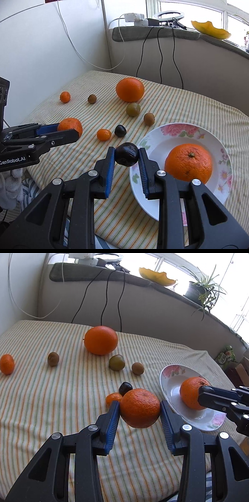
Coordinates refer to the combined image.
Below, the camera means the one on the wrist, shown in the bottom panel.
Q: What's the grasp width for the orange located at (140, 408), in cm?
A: 3.2 cm
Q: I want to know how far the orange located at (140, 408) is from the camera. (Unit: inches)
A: 3.6 in
